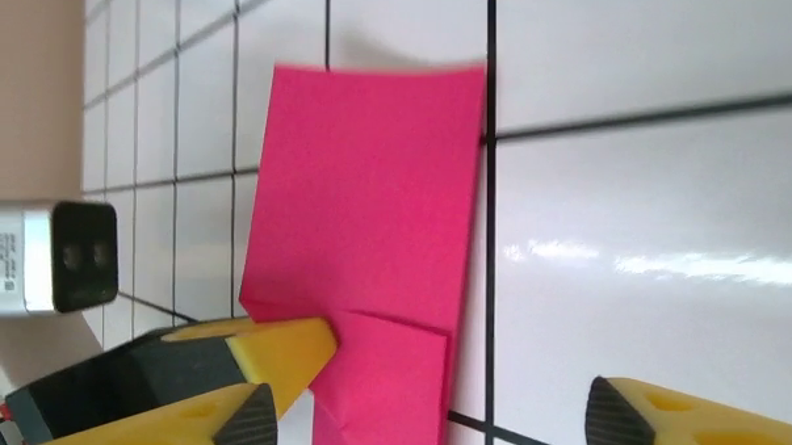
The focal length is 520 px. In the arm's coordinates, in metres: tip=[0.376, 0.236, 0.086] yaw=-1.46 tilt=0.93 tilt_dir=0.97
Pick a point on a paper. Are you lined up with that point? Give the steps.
Paper: pixel (365, 198)
Where the gripper would land if lowered vertically: (622, 352)
Offset right in the image: about -0.099 m
Offset up in the image: about 0.053 m
Image right, in the arm's axes = (cos(yaw), sin(yaw)) = (cos(-1.46), sin(-1.46)) = (0.111, -0.994)
Image up, in the arm's axes = (-sin(yaw), cos(yaw)) = (0.994, 0.111)
Move = offset right * image right + offset up * image up = -0.099 * (0.111, -0.994) + 0.053 * (0.994, 0.111) = (0.042, 0.104) m
New position = tip + move = (0.376, 0.236) + (0.042, 0.104) = (0.418, 0.340) m
Distance to move = sqrt(0.042^2 + 0.104^2) = 0.112 m
Lined up (within 0.02 m)? 0.112 >= 0.02, so no
